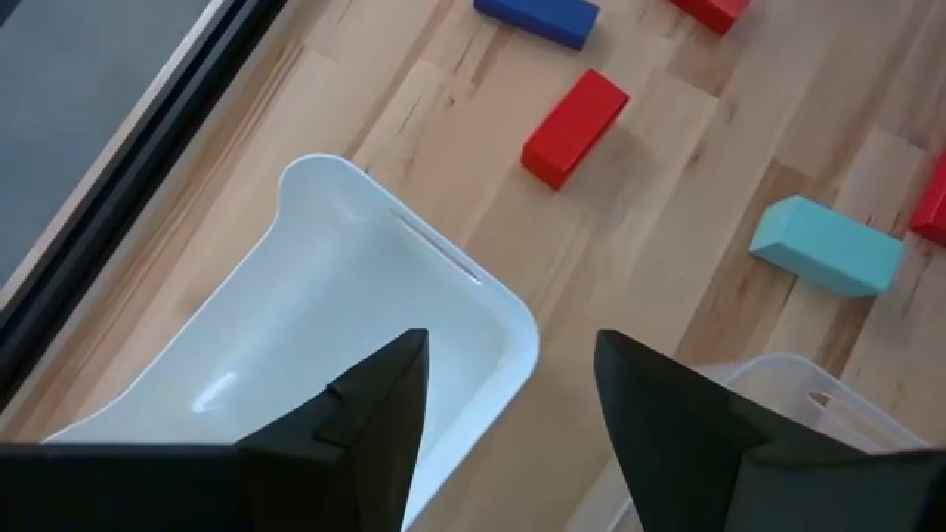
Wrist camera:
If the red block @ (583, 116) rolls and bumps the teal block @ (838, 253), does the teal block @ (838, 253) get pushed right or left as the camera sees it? Right.
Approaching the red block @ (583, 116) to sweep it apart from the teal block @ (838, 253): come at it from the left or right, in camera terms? Right.
